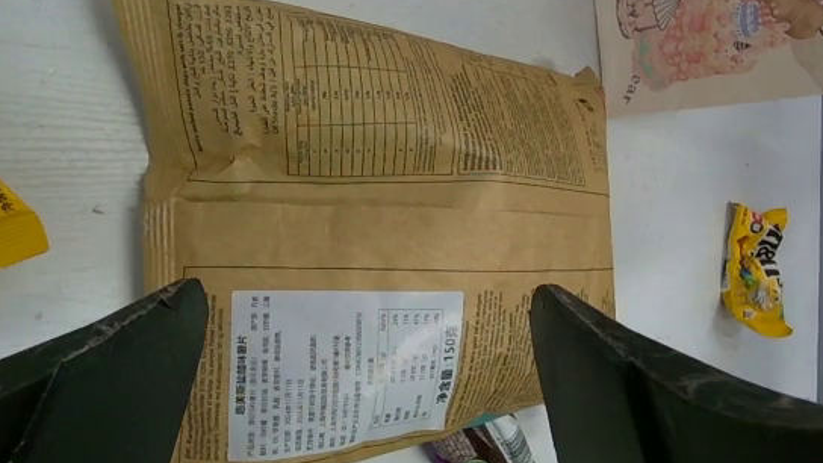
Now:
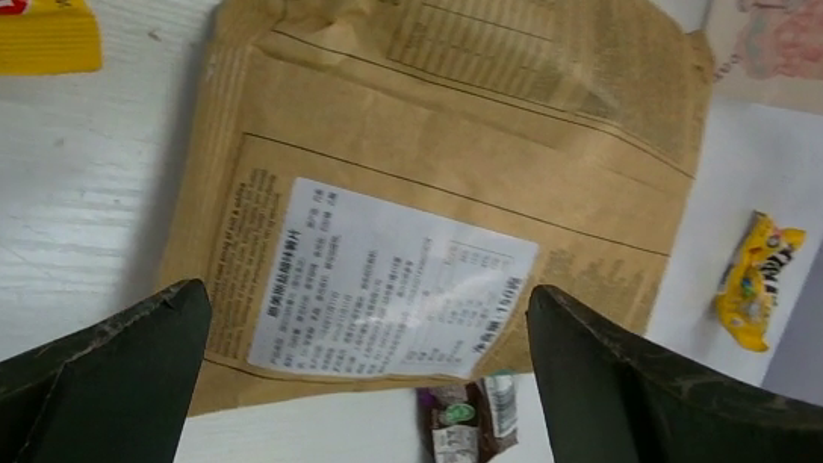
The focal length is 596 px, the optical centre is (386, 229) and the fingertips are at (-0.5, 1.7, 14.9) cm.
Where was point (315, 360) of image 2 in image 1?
[287, 444]
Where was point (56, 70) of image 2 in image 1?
[15, 260]
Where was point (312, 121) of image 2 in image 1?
[235, 243]
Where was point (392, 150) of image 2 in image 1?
[308, 247]
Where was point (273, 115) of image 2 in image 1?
[202, 247]
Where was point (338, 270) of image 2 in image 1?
[286, 360]
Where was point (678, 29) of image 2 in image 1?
[551, 75]
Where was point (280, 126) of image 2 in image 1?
[210, 254]
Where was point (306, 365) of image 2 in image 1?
[280, 450]
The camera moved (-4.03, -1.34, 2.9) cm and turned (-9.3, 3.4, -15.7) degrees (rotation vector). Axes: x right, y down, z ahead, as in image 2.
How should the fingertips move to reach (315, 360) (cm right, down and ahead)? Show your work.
In image 1: (287, 444)
Lens distortion: small
With the camera's turn undone = (287, 444) rotated by (9.3, -3.4, 15.7) degrees = (215, 305)
Parallax in x = 215 - 315 = -100 px
Pixels from centre = 215 - 386 = -171 px
Depth = (focal length × move right - pixels from centre × move ahead) / parallax = (596 × (-4.03) - (-171) × 2.9) / (-100) = (-2401.88 - (-495.9)) / (-100) = -1905.98 / (-100) = 19.1 cm
Right of the camera = (x - centre x) × depth / focal length = (315 - 386) × 19.1 / 596 = -2.3 cm
Down from the camera = (y - centre y) × depth / focal length = (360 - 229) × 19.1 / 596 = 4.2 cm
Offset = (right, down, depth) - fingertips = (-2.3, 4.2, 19.1) - (-0.5, 1.7, 14.9) = (-1.8, 2.5, 4.2) cm
If I closed now, would that point be between the fingertips? no
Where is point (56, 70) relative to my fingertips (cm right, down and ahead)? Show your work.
In image 1: (15, 260)
Lens distortion: small
With the camera's turn undone = (15, 260) rotated by (9.3, -3.4, 15.7) degrees = (-24, 50)
Parallax in x = -24 - 56 = -80 px
Pixels from centre = -24 - 386 = -410 px
Depth = (focal length × move right - pixels from centre × move ahead) / parallax = (596 × (-4.03) - (-410) × 2.9) / (-80) = (-2401.88 - (-1189)) / (-80) = -1212.88 / (-80) = 15.2 cm
Right of the camera ≈ -8.6 cm
Down from the camera ≈ -4.1 cm
Offset = (right, down, depth) - fingertips = (-8.6, -4.1, 15.2) - (-0.5, 1.7, 14.9) = (-8.1, -5.8, 0.3) cm
If I closed now, would that point be between the fingertips? no
